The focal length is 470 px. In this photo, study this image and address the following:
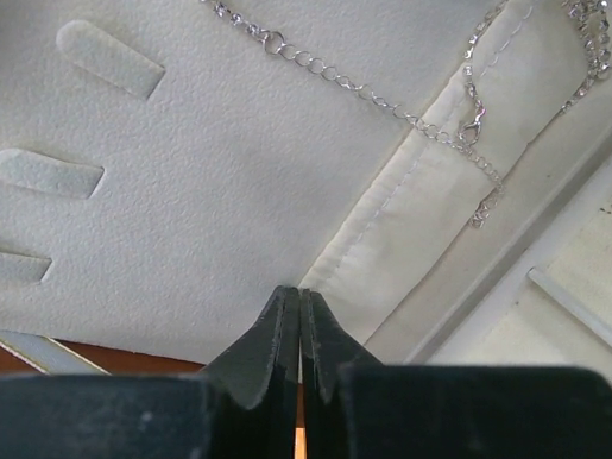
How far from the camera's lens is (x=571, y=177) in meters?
0.16

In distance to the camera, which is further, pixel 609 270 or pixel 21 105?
pixel 609 270

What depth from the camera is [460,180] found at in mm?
145

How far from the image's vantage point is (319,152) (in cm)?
12.2

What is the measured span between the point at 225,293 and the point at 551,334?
0.14 meters

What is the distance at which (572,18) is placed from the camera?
5.17 inches

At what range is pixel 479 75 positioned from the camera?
129 mm

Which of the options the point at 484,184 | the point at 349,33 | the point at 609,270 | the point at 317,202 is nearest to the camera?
the point at 349,33

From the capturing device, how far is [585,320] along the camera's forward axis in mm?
186

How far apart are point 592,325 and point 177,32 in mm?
185

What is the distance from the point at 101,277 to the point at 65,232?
1.6 cm

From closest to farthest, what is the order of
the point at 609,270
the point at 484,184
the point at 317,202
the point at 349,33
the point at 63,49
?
the point at 63,49
the point at 349,33
the point at 317,202
the point at 484,184
the point at 609,270

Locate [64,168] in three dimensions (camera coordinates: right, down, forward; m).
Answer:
(-0.050, -0.013, 0.096)

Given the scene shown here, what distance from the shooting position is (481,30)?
123 mm

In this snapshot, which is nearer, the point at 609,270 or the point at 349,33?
the point at 349,33

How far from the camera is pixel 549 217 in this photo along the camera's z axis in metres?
0.16

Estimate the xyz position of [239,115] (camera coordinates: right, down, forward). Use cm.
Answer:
(-1.5, -2.5, 10.5)

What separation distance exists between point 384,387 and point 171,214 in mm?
89

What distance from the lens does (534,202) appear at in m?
0.16

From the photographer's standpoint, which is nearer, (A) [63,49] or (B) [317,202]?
(A) [63,49]

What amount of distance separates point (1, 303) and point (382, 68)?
0.11 m

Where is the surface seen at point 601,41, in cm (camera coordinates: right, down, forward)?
(8.9, -5.7, 14.0)

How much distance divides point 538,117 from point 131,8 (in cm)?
12.1
